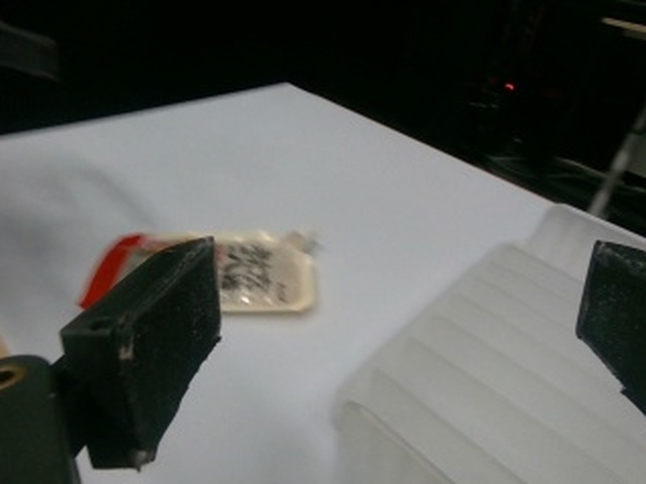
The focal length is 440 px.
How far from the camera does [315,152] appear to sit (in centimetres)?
55.2

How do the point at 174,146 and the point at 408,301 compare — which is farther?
the point at 174,146

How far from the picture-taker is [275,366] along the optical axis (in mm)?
291

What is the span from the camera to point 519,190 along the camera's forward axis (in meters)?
0.514

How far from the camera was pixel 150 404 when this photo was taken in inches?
2.82

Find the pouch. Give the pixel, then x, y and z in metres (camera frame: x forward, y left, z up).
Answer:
(231, 273), at (0.334, 0.068, -0.023)

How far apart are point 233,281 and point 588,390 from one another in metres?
0.238

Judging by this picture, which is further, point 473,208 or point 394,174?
point 394,174

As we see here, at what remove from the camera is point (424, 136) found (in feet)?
5.770

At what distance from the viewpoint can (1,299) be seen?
1.062ft

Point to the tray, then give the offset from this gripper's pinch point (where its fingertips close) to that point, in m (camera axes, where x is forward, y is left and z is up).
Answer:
(491, 364), offset (0.126, -0.077, -0.062)

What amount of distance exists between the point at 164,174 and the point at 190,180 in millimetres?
31

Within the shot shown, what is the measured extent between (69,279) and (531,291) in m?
0.335

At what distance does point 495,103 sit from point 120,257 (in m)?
1.852

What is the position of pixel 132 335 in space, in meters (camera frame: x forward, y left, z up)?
(0.066, 0.027, -0.014)

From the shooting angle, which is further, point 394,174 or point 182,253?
point 394,174

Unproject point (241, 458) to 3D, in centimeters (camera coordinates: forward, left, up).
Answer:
(24.1, 4.4, -11.8)

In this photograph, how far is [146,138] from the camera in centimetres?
54.3

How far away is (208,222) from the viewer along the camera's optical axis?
1.364 ft
